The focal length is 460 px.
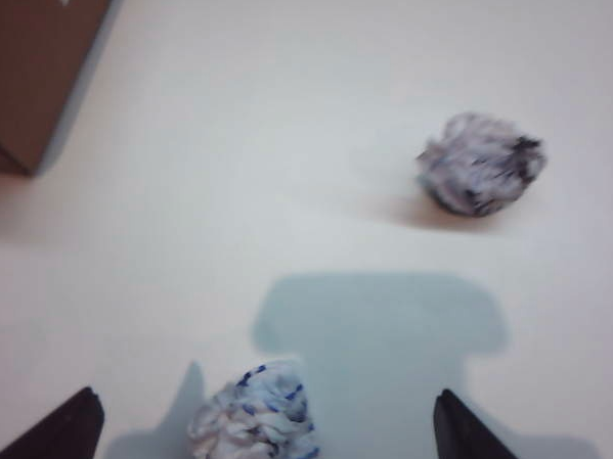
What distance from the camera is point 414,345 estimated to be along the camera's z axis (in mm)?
163

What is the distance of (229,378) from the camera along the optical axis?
0.161 meters

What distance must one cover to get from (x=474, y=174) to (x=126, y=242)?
131 millimetres

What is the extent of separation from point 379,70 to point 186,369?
0.483ft

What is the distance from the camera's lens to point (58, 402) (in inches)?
6.33

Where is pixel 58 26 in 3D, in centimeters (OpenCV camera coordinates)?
(-9.9, -8.2, 18.8)

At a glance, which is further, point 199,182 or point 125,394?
point 199,182

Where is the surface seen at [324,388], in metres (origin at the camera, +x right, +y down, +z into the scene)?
(0.006, 0.054, 0.159)

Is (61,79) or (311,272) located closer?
(311,272)

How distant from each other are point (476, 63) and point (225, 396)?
171 mm

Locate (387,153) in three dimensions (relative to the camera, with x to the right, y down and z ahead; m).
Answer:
(0.033, -0.031, 0.191)

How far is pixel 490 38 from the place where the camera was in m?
0.210

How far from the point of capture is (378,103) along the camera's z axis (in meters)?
0.200

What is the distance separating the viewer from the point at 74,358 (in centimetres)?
16.6

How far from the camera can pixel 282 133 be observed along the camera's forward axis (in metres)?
0.196

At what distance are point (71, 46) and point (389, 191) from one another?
147 millimetres

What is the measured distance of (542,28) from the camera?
21.1 centimetres

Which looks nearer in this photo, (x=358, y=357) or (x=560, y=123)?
(x=358, y=357)

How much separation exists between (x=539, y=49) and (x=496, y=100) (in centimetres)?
3.5

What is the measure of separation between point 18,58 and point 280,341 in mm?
139

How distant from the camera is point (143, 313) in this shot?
171mm
